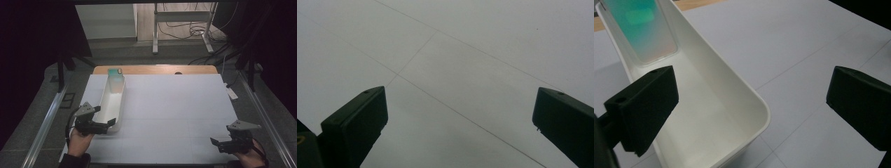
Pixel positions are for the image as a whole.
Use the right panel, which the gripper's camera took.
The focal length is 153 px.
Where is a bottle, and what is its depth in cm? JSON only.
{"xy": [646, 28], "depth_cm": 26.1}
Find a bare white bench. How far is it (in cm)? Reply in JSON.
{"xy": [804, 52], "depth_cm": 35.4}
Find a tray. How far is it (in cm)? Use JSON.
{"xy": [709, 115], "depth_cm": 23.2}
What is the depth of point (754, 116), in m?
0.17
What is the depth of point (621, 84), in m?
0.25
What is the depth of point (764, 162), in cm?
20.3
